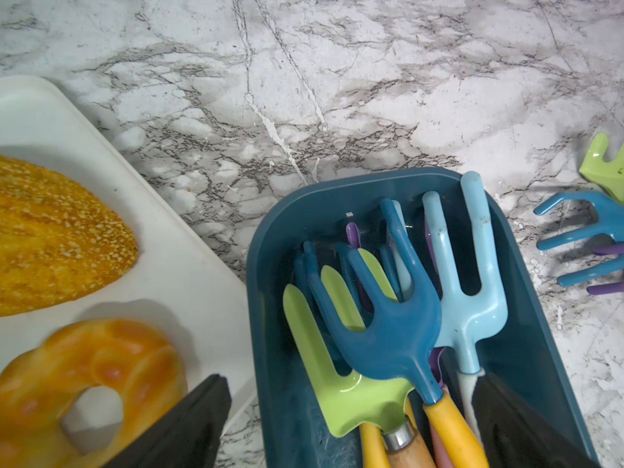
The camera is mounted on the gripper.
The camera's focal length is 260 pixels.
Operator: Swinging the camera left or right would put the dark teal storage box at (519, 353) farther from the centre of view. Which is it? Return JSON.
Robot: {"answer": "left"}
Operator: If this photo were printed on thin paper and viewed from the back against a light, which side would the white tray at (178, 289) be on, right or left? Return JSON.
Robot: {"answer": "right"}
